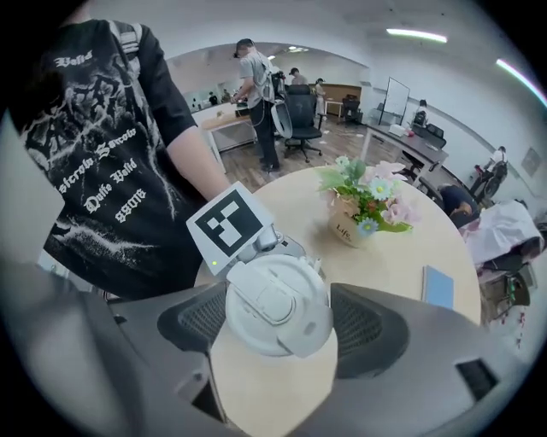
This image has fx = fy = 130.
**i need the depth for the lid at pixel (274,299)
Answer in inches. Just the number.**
3.5

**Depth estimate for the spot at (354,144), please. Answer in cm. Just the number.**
246.6

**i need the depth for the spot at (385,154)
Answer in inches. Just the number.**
86.4

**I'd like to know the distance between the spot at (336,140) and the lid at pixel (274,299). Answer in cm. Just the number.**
348.7

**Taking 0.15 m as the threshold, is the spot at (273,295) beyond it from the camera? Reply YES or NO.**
NO

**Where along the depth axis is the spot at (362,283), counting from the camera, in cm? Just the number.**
24.8

